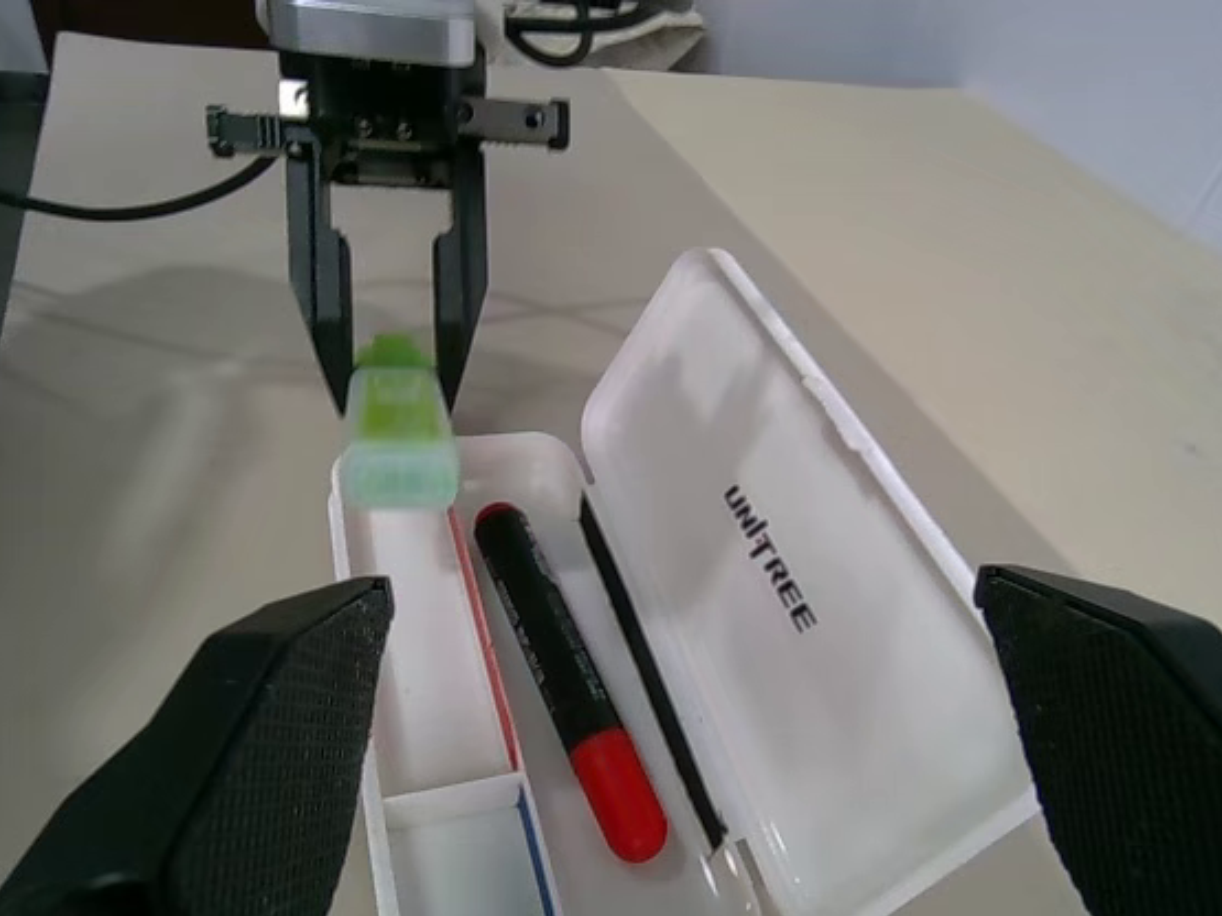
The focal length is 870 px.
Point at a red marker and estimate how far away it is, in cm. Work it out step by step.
Position in the image: (599, 749)
Opposite edges: (542, 695), (596, 670)
Size in pixels = √((596 − 542)² + (695 − 670)²) = 60 px
True size ≈ 1.7 cm
Distance from the camera = focal length × true size / size in pixels = 870 × 1.7 / 60 = 24.6 cm
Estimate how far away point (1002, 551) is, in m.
0.346
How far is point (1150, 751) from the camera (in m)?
0.070
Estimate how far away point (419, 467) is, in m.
0.247
